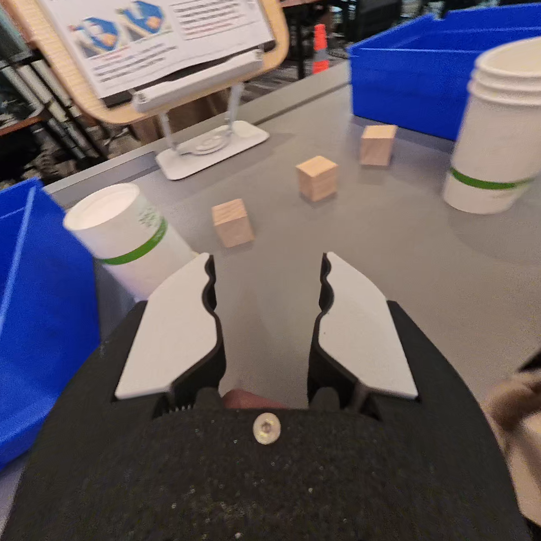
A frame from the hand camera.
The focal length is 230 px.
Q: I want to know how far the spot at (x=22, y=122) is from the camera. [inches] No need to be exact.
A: About 61 in
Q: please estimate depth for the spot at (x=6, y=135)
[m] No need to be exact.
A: About 1.63 m
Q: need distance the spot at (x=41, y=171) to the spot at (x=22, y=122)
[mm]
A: About 890 mm
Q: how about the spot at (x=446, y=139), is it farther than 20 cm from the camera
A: Yes
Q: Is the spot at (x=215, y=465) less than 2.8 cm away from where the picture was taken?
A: No
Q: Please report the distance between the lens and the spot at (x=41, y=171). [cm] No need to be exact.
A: About 223 cm
